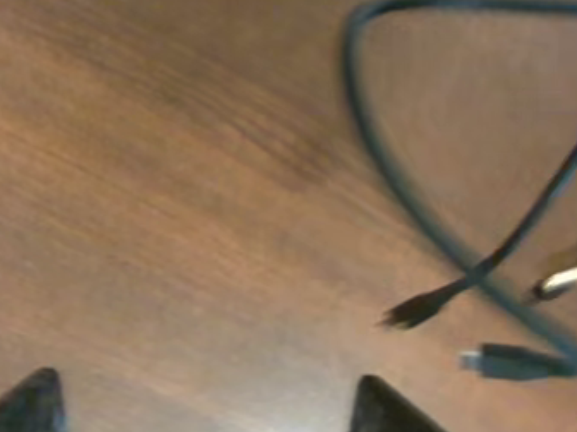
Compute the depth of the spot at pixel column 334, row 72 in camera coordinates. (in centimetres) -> ~40.5 cm
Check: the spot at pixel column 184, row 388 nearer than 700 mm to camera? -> yep
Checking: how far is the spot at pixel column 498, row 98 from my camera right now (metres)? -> ~0.468 m
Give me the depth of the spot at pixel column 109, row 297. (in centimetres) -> ~34.2 cm
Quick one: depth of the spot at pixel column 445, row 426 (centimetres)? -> ~45.4 cm
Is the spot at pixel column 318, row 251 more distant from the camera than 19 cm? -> yep
